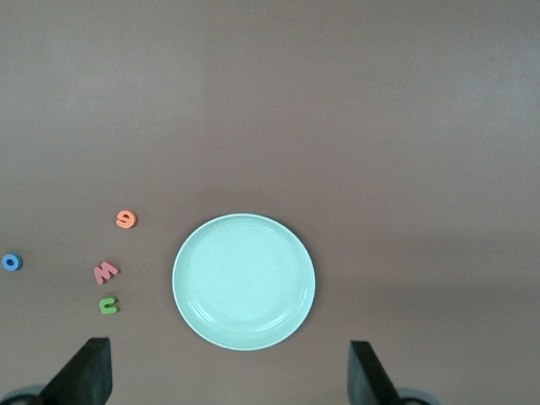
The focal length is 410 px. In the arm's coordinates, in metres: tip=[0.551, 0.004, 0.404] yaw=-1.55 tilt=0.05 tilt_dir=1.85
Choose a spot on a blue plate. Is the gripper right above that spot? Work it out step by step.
Blue plate: pixel (244, 276)
Where the gripper would land: (263, 207)
Gap right in the image ≈ -0.029 m
Gap up in the image ≈ -0.098 m
Image right, in the arm's axes = (cos(yaw), sin(yaw)) = (cos(-1.55), sin(-1.55)) = (0.021, -1.000)
Image up, in the arm's axes = (-sin(yaw), cos(yaw)) = (1.000, 0.021)
Move = gap right × image right + gap up × image up = -0.029 × (0.021, -1.000) + (-0.098) × (1.000, 0.021) = (-0.099, 0.027) m
Goal = tip + move = (0.551, 0.004) + (-0.099, 0.027) = (0.452, 0.031) m
Length of the move = √((-0.099)² + 0.027²) = 0.103 m
Lined up (within 0.02 m)? 0.103 ≥ 0.02, so no
